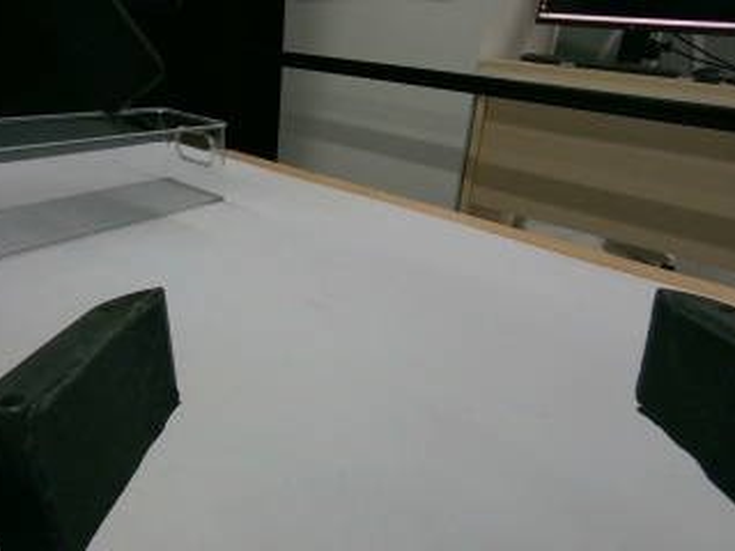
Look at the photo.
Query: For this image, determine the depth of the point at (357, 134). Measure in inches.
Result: 66.8 inches
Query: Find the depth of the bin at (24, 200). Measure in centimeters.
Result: 33.1 centimeters
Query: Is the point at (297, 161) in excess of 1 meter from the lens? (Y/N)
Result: Y
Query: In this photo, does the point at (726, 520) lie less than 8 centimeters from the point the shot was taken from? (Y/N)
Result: N
